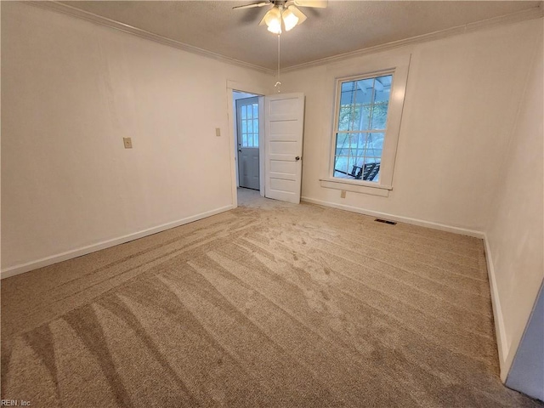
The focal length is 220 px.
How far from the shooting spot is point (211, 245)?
8.34ft

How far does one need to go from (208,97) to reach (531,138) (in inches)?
133

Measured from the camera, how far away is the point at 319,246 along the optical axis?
252 cm

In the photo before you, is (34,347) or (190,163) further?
(190,163)

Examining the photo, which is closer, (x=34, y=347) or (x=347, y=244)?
(x=34, y=347)

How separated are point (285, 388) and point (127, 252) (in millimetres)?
2124

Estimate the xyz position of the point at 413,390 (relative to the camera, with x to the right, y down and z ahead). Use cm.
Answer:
(70, 92, 108)

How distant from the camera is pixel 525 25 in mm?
2107

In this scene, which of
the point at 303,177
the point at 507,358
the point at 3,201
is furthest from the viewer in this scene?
the point at 303,177

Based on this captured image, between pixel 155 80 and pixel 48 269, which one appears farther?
pixel 155 80

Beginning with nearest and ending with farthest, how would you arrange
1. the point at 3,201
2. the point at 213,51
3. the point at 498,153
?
the point at 3,201, the point at 498,153, the point at 213,51

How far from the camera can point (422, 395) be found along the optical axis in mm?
1062

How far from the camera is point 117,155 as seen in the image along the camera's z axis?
2.43 m

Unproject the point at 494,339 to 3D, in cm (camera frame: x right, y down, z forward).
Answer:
(137, 84, 136)

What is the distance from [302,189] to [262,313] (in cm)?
296

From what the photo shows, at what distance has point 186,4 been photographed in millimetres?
1938

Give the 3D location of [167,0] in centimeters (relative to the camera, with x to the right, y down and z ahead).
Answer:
(-90, -174, 188)

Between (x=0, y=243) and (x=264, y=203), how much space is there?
126 inches

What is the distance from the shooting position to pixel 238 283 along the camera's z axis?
6.13ft

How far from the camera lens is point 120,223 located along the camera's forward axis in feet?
8.42

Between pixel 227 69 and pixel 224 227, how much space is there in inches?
92.0

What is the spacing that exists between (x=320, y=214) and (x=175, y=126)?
8.04ft

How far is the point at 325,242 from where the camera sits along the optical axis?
8.54 ft
